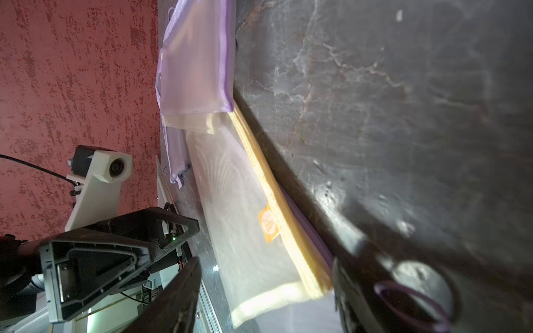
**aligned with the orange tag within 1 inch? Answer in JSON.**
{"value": true}

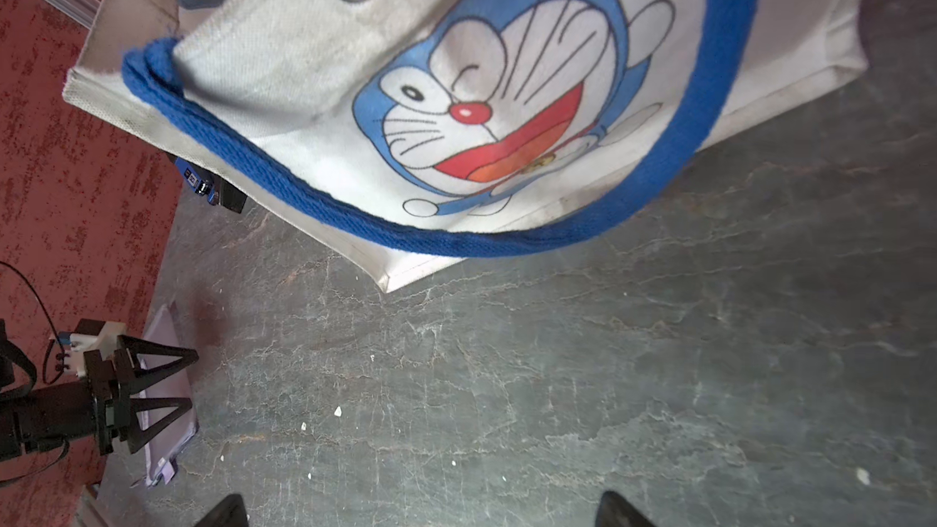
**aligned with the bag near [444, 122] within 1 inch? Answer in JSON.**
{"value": false}

